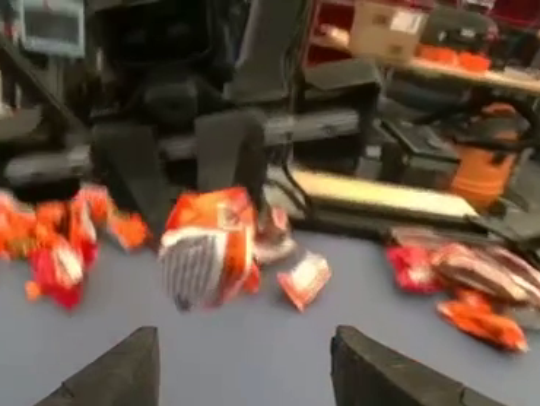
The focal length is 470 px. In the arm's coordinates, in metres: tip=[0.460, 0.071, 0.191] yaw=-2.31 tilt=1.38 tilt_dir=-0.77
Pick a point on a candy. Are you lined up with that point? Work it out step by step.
Candy: at (302, 282)
Spot straight below the gripper: below the picture
Error right in the picture ≈ 0.106 m
Error up in the picture ≈ 0.292 m
Picture right, in the arm's axes = (cos(yaw), sin(yaw)) = (cos(-2.31), sin(-2.31)) = (-0.674, -0.739)
Picture up, in the arm's axes = (-sin(yaw), cos(yaw)) = (0.739, -0.674)
Move = error right · picture right + error up · picture up = 0.106 · (-0.674, -0.739) + 0.292 · (0.739, -0.674) = (0.144, -0.275) m
Goal = tip + move = (0.460, 0.071) + (0.144, -0.275) = (0.604, -0.204) m
Length of the move = √(0.144² + (-0.275)²) = 0.310 m
Lined up (within 0.02 m)? 0.310 ≥ 0.02, so no
